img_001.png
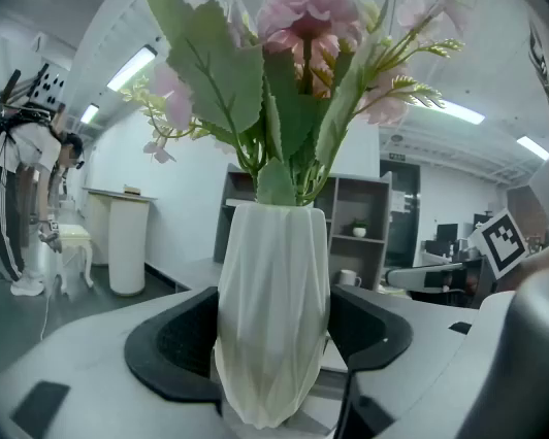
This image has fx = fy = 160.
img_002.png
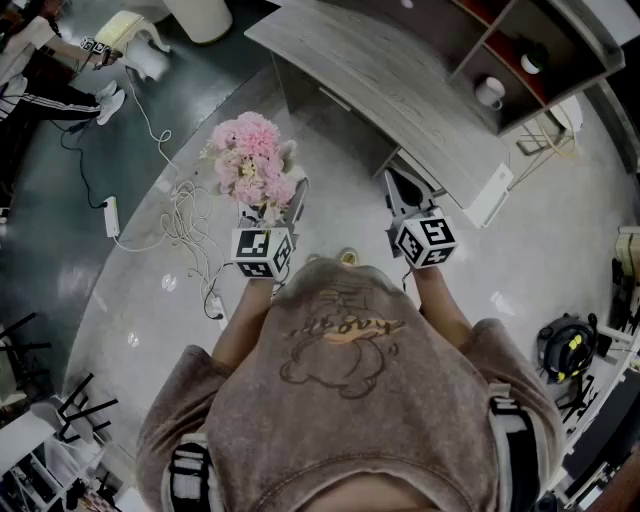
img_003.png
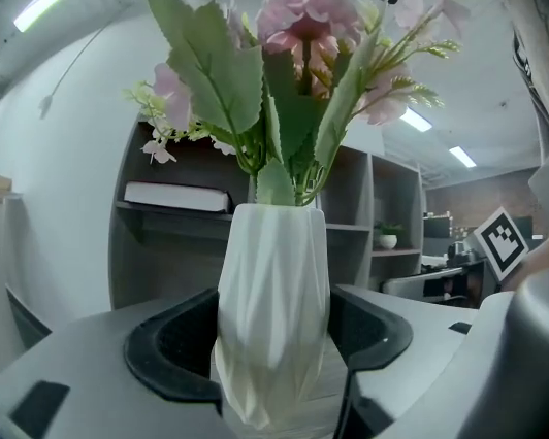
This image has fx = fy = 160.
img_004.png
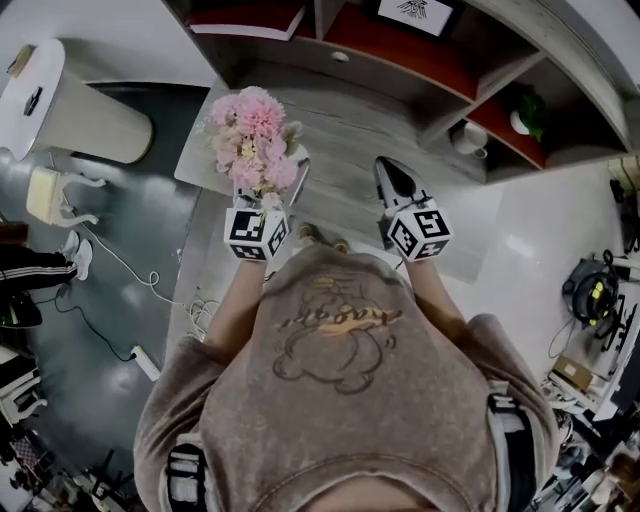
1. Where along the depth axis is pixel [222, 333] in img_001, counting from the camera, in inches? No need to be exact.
4 inches
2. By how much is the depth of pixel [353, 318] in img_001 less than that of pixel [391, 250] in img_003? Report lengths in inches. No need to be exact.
15 inches
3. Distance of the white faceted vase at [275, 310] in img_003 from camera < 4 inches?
yes
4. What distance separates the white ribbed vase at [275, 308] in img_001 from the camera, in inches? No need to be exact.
3 inches
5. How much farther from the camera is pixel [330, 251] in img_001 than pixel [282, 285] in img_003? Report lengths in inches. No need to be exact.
27 inches
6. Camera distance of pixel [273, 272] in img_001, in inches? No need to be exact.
3 inches
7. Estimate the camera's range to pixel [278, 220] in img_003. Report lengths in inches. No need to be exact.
4 inches
